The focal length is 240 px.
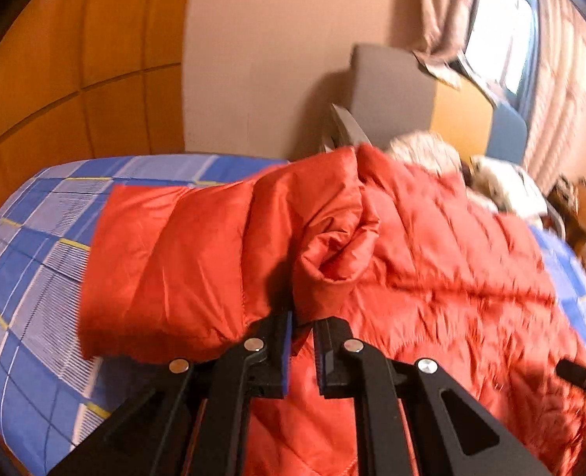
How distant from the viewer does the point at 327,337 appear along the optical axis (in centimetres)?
8.3

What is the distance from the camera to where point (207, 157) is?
0.398 meters

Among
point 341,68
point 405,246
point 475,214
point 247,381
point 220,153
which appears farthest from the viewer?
point 220,153

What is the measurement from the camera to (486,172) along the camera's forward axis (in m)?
0.711

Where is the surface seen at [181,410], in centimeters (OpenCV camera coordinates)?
(-3.1, 4.8, 4.9)

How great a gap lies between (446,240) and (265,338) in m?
0.222

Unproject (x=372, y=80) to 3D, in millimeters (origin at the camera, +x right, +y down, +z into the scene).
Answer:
(330, -660, 815)

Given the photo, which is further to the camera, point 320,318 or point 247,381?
point 320,318

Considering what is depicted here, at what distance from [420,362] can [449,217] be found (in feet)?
0.815

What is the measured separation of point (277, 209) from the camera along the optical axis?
0.118 m

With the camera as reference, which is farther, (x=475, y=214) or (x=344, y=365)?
(x=475, y=214)

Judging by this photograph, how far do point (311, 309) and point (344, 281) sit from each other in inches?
0.75

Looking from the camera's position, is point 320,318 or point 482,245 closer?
point 320,318

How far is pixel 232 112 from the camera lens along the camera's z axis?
127.1cm

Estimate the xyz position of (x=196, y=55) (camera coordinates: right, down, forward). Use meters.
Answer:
(-0.567, -1.062, 1.025)

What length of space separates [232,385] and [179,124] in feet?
5.167

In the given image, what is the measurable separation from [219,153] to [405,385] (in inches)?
63.64

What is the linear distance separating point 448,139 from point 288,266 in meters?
1.172

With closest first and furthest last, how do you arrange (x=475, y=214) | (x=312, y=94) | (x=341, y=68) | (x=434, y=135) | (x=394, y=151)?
1. (x=475, y=214)
2. (x=394, y=151)
3. (x=434, y=135)
4. (x=341, y=68)
5. (x=312, y=94)

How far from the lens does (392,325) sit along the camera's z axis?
0.527 feet

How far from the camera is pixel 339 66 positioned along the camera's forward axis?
1033 millimetres

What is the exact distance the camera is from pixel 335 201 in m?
0.105

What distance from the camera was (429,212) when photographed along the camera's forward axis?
247mm
